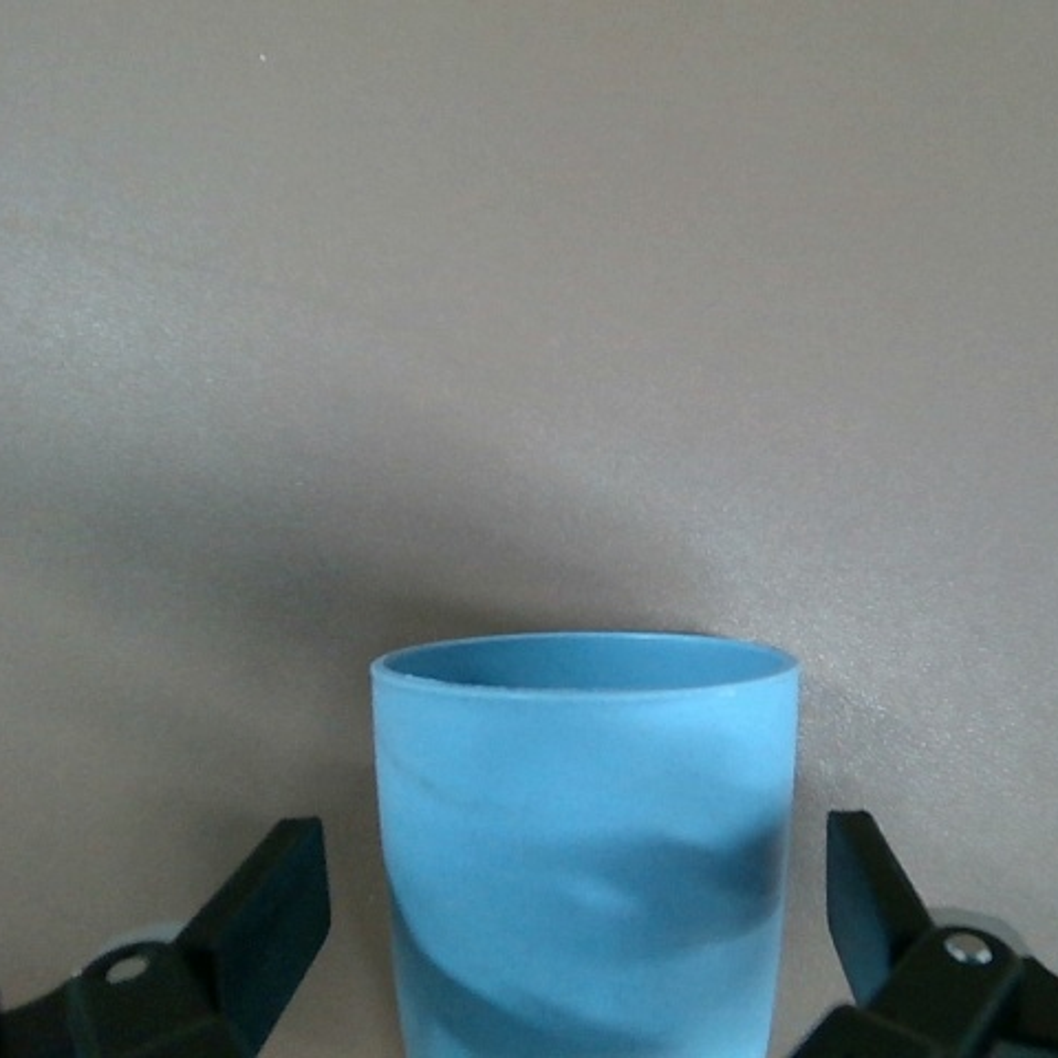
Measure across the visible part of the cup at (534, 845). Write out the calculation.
True size ≈ 7.1 cm
Edge pixels: (382, 845), (787, 845)
Size in pixels = 787 − 382 = 405 px
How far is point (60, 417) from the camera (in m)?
0.20
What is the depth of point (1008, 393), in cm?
20.3
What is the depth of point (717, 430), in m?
0.20
